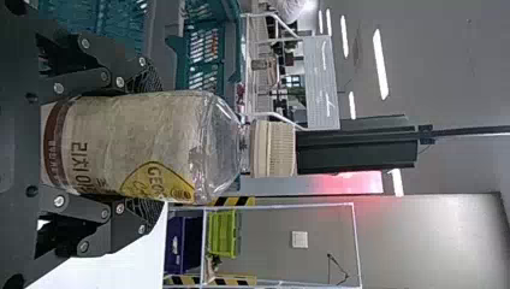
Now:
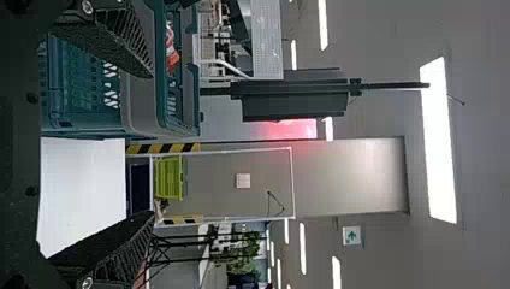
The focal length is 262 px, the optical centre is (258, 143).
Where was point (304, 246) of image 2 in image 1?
out of view
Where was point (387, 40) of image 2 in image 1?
[460, 82]
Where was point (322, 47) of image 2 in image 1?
[383, 96]
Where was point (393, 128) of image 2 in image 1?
[481, 181]
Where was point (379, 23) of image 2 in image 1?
[447, 66]
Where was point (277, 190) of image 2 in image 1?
[338, 253]
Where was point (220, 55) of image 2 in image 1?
[278, 111]
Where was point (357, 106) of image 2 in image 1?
[431, 156]
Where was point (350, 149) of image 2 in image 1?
[428, 207]
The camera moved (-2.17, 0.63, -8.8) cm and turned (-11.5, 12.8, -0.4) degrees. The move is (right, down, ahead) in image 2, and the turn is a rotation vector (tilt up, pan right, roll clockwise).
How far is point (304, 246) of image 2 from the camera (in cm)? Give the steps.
Match in image 1: out of view, so can't triangulate
Estimated depth ~ 557.0 cm
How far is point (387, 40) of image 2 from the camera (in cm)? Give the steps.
Match in image 1: (460, 82)
Lens distortion: small
Without the rotation = (460, 82) rotated by (11.5, -12.8, 0.4) degrees = (389, 37)
Shift in y = 37 - 40 = -3 px, too small to triangulate
Estimated depth ~ 273.0 cm
